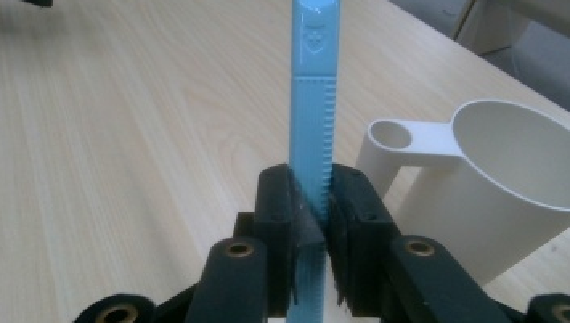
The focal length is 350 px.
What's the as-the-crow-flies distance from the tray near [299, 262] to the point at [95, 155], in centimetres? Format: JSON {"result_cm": null}
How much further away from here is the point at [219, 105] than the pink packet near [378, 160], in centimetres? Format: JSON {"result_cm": null}
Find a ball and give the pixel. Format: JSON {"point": null}
What's the range from the camera to the point at [172, 237], in centimetres? Format: JSON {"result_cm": 22.4}
Please report the distance between the lens and the point at [408, 97]. Answer in centimetres. Format: JSON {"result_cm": 36.1}
Can the camera see the cup right now? Format: JSON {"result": true}
